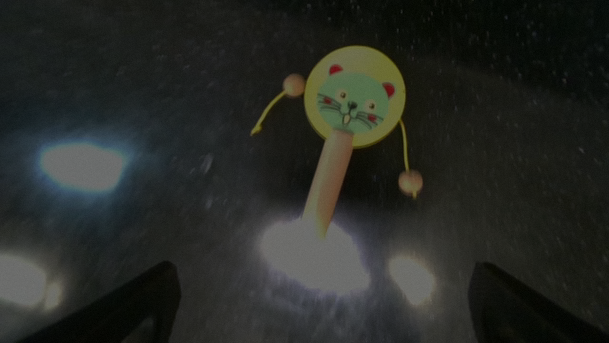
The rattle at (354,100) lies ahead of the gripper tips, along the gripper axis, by 0.080 m.
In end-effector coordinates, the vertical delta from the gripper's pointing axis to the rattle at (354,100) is 0.033 m up.
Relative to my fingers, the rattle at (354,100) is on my right.
